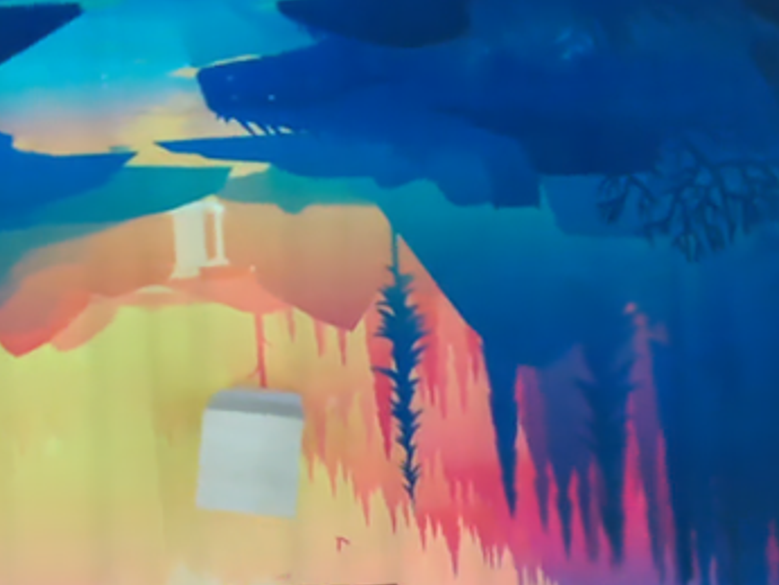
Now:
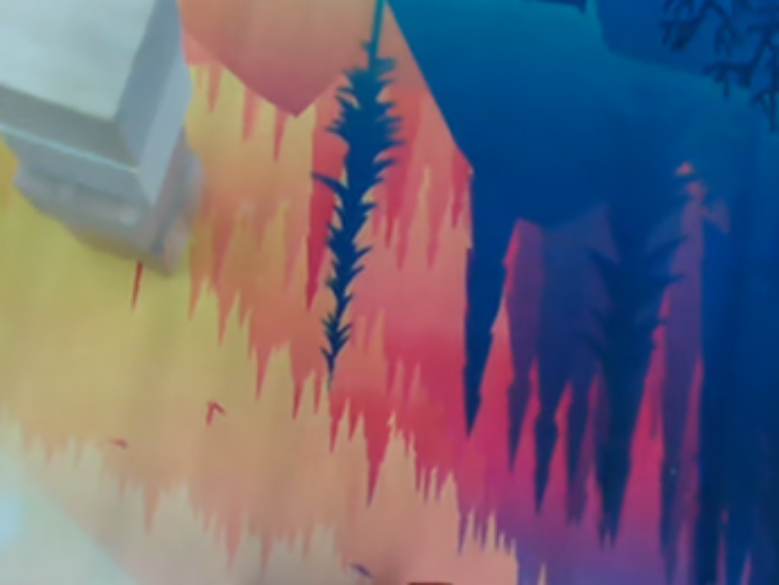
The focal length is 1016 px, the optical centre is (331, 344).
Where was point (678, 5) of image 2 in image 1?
[608, 185]
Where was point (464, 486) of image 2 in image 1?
[516, 553]
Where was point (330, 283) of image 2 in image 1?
[399, 440]
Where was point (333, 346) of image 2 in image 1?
[410, 482]
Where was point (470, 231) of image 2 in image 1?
[488, 381]
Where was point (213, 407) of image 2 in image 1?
[340, 540]
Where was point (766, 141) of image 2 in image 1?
[686, 271]
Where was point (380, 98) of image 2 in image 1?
[407, 303]
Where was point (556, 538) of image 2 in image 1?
[583, 574]
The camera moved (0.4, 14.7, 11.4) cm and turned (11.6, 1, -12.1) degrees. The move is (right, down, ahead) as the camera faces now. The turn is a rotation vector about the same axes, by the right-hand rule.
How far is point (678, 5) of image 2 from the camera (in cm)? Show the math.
In image 1: (608, 185)
Lens distortion: small
With the camera's turn undone = (608, 185) rotated by (-11.6, -1, 12.1) degrees = (593, 450)
Parallax in y = 450 - 5 = 445 px
Pixels from centre = 450 - 344 = 106 px
Depth = (focal length * move down - pixels from centre * move ahead) / parallax = (1016 * 14.7 - 106 * 11.4) / 445 = (14935.2 - 1208.4) / 445 = 13726.8 / 445 = 30.8 cm
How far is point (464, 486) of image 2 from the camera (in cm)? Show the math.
In image 1: (516, 553)
Lens distortion: small
With the camera's turn undone = (516, 553) rotated by (-11.6, -1, 12.1) degrees = (436, 813)
Parallax in y = 813 - 486 = 327 px
Pixels from centre = 813 - 344 = 469 px
Depth = (focal length * move down - pixels from centre * move ahead) / parallax = (1016 * 14.7 - 469 * 11.4) / 327 = (14935.2 - 5346.6) / 327 = 9588.6 / 327 = 29.3 cm
